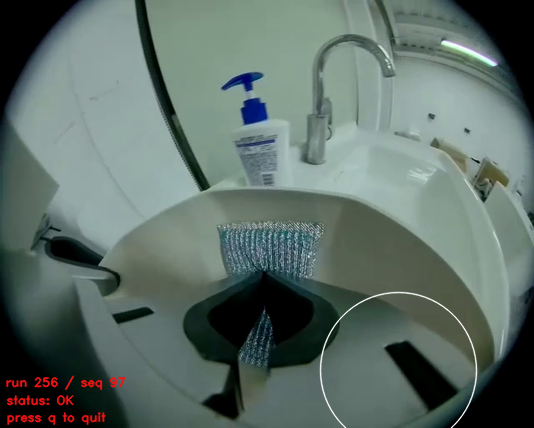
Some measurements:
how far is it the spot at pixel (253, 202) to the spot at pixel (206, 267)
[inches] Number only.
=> 3.7
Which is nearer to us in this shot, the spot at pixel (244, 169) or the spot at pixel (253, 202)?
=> spot at pixel (253, 202)
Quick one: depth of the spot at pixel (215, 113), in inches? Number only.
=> 9.0
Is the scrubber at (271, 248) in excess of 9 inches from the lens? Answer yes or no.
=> No.
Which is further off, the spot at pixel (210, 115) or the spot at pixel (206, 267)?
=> spot at pixel (210, 115)
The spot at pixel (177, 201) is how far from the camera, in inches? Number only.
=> 6.6
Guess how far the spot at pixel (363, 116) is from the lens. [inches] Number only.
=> 34.9
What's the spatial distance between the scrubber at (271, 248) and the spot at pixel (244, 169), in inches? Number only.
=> 4.5
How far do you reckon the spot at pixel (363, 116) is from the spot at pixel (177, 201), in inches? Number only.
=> 63.0
